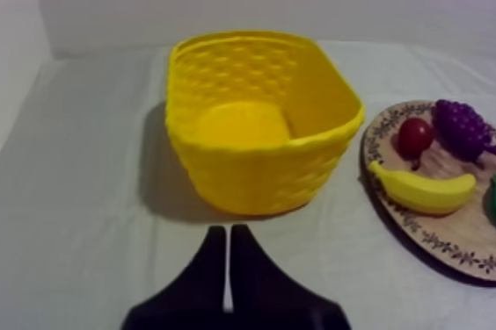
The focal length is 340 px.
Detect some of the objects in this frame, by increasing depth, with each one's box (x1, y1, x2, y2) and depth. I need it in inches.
- yellow toy banana: [368, 161, 476, 215], 13.0 in
- red toy fruit: [398, 118, 434, 170], 15.3 in
- yellow basket: [166, 31, 364, 215], 18.0 in

